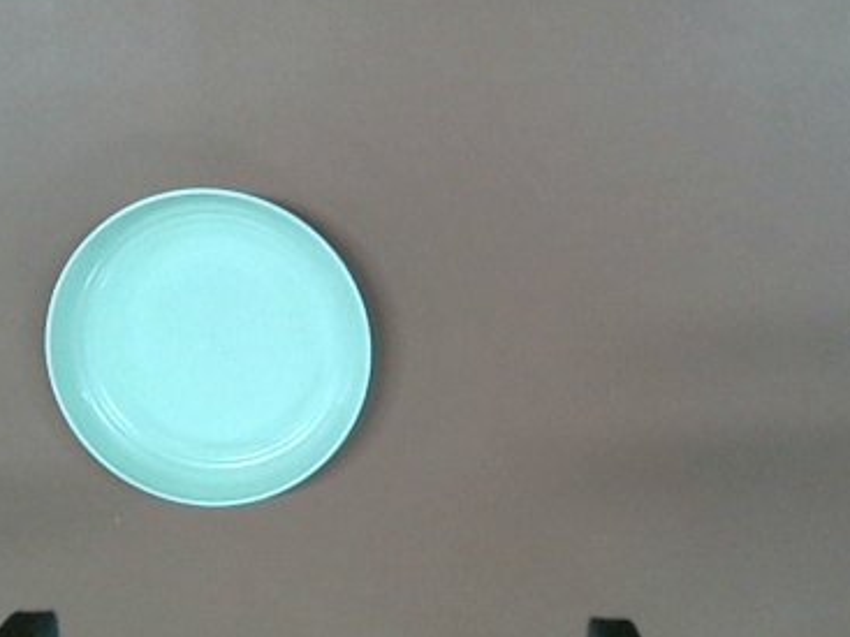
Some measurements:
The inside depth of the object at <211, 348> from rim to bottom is 2 cm.
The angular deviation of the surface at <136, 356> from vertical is 88°.
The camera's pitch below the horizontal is 79°.
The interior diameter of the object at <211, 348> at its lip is 19 cm.
